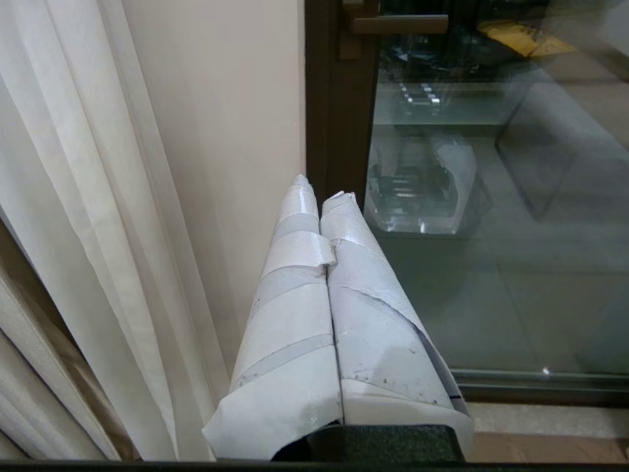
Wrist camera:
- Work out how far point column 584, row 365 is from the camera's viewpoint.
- Approximately 1208 mm.
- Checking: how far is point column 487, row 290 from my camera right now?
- Approximately 991 mm.
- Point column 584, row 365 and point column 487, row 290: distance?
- Approximately 465 mm.
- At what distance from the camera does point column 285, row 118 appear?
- Approximately 529 mm.
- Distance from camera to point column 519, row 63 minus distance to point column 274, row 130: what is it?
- Approximately 81 mm.
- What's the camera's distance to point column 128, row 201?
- Approximately 485 mm.
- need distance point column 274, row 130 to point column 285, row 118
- Approximately 21 mm.
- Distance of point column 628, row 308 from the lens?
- Approximately 1024 mm.
